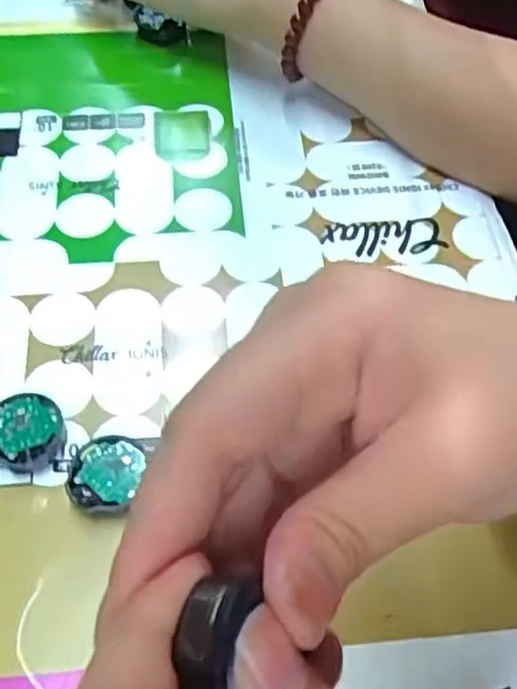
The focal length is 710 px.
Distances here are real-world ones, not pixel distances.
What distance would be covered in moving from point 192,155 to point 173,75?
0.213ft

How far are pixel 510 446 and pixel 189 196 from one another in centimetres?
24.9

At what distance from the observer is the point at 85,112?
385 mm

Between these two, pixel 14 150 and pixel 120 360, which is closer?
pixel 120 360

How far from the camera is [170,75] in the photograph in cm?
40.3

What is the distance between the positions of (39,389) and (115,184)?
0.118 meters

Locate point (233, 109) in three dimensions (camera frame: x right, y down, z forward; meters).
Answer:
(-0.013, -0.126, 0.387)

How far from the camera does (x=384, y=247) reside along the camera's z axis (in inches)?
13.19

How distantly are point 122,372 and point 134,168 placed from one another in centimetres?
12.0

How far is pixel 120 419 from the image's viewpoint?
28.3 cm

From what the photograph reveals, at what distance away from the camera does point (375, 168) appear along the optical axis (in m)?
0.363

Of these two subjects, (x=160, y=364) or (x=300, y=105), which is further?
(x=300, y=105)

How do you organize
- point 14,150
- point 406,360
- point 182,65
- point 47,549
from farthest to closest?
point 182,65
point 14,150
point 47,549
point 406,360

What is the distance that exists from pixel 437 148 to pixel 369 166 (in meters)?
0.034

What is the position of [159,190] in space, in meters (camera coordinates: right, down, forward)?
(-0.048, -0.075, 0.351)

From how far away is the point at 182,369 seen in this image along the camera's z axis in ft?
0.968

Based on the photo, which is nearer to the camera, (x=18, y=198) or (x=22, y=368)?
(x=22, y=368)

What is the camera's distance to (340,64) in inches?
14.18

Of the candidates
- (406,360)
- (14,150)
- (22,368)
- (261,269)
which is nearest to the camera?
(406,360)

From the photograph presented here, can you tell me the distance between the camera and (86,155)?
1.200 feet

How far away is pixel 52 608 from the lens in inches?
9.50

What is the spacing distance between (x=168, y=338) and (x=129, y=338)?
1.7cm

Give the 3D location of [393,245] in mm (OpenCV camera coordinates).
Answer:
(64, -46, 335)
